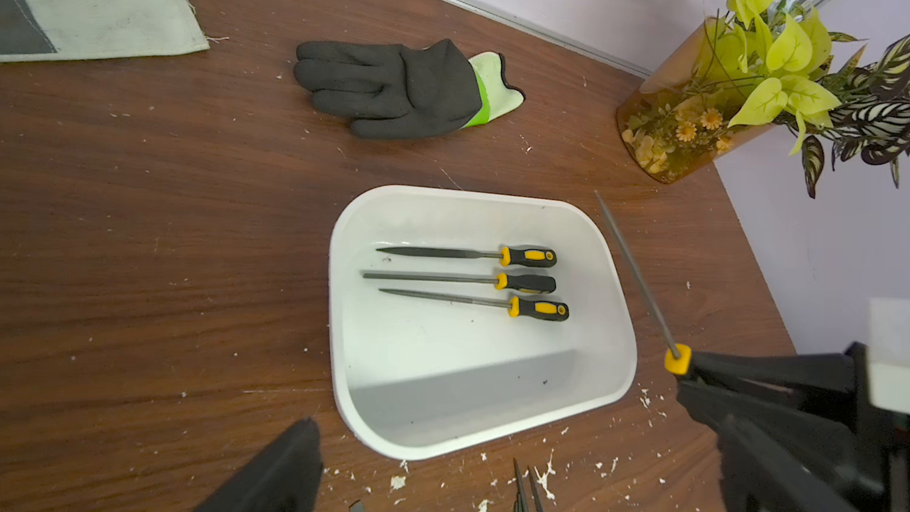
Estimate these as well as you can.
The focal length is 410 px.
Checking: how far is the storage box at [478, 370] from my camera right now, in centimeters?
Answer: I'd say 33.1 cm.
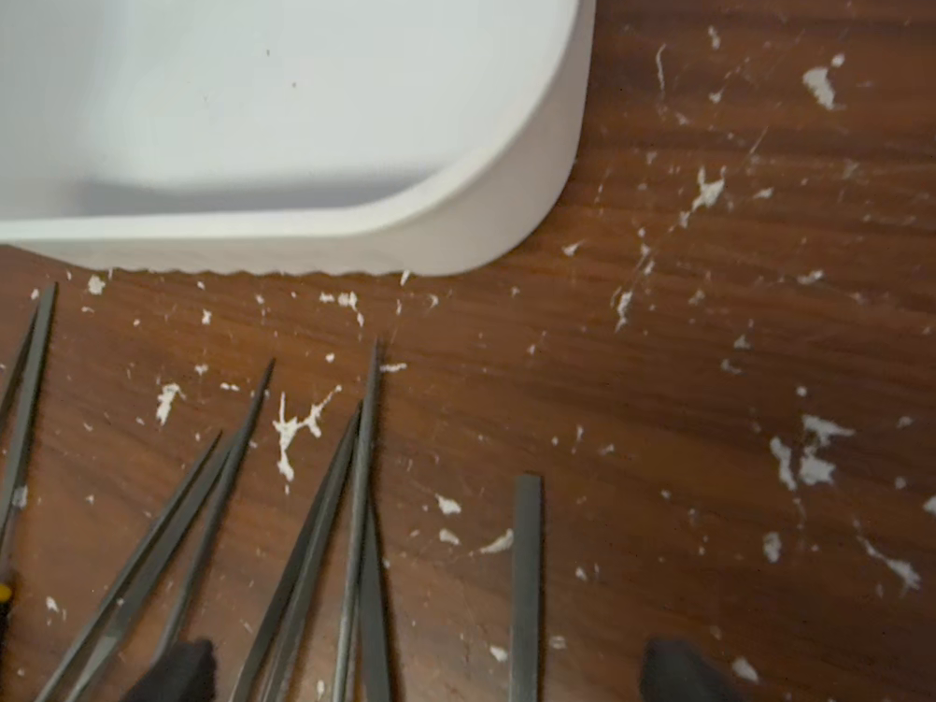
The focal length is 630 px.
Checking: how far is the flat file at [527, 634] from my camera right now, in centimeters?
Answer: I'd say 16.4 cm.
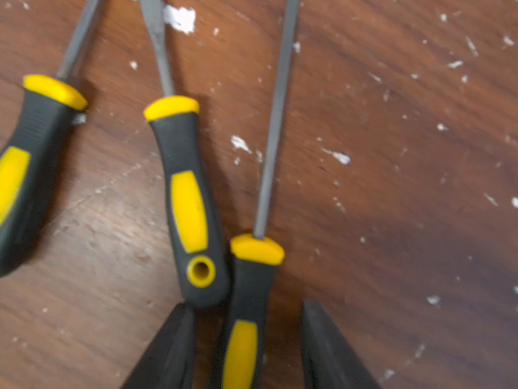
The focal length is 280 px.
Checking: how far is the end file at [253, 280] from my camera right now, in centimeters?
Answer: I'd say 9.2 cm.
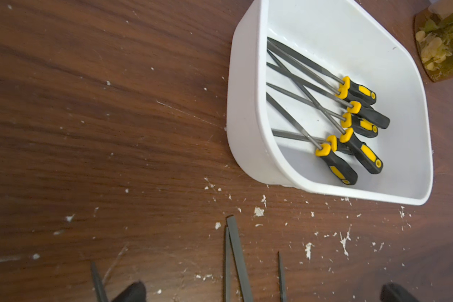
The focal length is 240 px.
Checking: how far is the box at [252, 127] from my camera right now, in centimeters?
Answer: I'd say 14.8 cm.
